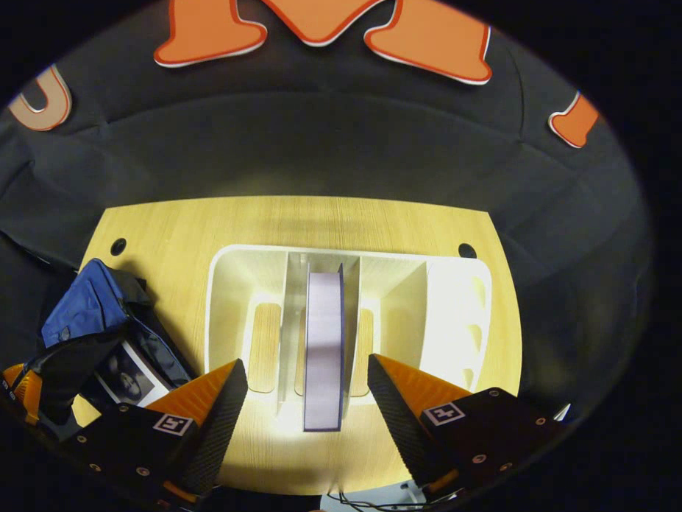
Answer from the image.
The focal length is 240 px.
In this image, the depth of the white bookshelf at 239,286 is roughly 31.2 cm.
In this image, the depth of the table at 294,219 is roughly 47.4 cm.
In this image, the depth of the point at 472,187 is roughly 42.9 cm.
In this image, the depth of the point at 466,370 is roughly 24.3 cm.
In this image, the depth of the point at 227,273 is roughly 26.5 cm.
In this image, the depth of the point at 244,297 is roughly 35.0 cm.
